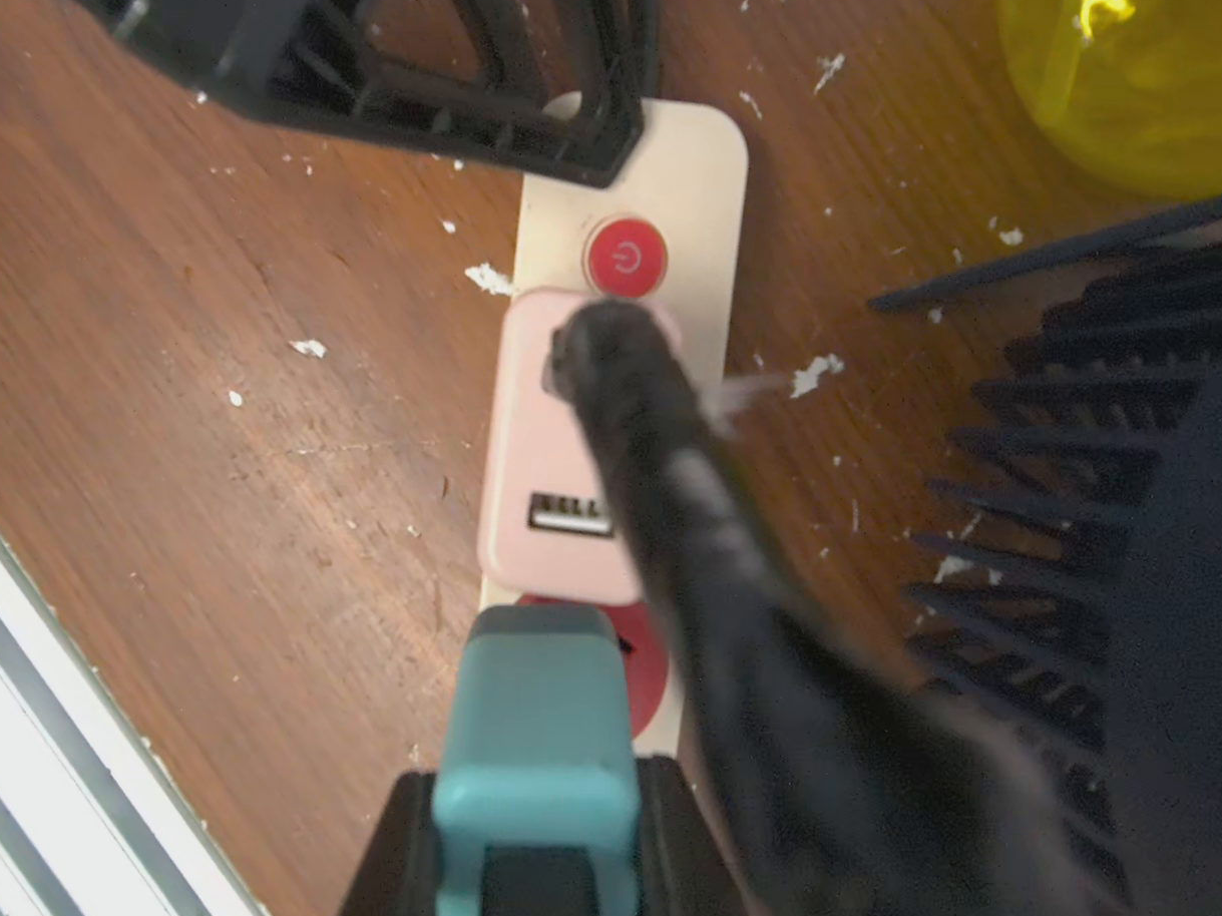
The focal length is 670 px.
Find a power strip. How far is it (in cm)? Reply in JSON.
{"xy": [709, 170], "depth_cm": 15.3}
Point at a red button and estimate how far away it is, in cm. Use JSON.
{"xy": [626, 257], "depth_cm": 15.6}
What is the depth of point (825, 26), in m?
0.158
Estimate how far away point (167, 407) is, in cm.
17.8
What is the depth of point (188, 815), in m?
0.183
